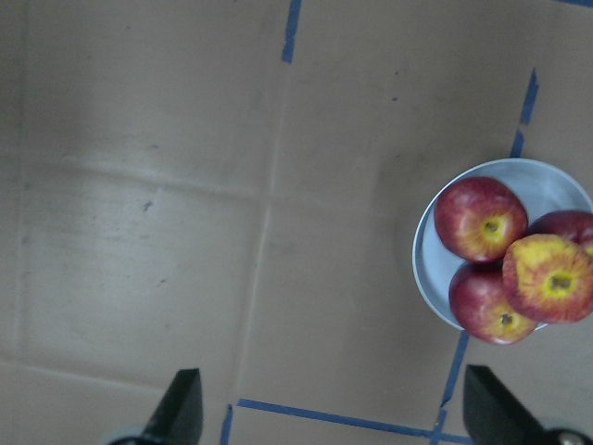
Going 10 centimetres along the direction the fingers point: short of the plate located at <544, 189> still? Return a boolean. true
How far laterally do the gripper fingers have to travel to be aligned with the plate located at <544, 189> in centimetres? 23.0 to the right
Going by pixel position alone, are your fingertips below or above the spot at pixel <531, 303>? below
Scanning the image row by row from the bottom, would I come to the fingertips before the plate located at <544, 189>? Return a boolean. true
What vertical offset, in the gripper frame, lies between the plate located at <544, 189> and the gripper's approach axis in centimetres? 6.0 up
